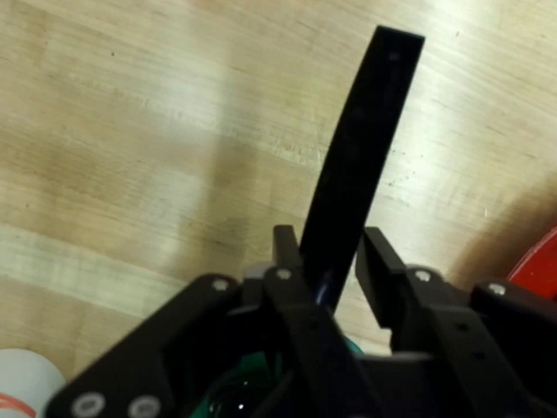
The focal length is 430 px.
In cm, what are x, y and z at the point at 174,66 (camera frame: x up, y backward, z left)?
(7.0, -20.8, 5.2)

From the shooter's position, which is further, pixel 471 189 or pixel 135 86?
pixel 471 189

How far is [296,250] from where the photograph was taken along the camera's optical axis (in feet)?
0.472

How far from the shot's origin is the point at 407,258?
23.8 centimetres

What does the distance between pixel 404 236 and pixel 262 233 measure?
7.8cm

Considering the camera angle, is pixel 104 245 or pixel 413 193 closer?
pixel 104 245

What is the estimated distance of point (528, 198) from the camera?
24.4 centimetres

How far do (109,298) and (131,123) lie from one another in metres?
0.090

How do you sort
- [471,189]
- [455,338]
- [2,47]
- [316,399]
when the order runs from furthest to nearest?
[471,189] > [2,47] > [455,338] > [316,399]

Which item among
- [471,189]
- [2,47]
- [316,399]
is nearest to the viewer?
[316,399]

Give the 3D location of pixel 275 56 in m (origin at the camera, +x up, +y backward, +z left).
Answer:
(0.077, -0.214, 0.002)

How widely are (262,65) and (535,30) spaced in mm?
146

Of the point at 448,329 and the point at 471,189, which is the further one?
the point at 471,189

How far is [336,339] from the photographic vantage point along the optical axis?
0.092m

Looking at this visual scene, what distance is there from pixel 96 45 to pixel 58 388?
0.171 m

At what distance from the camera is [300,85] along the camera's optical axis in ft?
0.714

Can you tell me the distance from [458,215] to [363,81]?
124mm

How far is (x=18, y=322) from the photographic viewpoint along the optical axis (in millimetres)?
210

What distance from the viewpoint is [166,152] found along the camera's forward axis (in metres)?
0.212

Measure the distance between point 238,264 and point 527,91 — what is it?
18.0cm

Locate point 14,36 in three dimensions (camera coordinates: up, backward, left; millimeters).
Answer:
(82, -196, 126)

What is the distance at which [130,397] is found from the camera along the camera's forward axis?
0.258 feet

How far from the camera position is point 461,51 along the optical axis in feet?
0.748
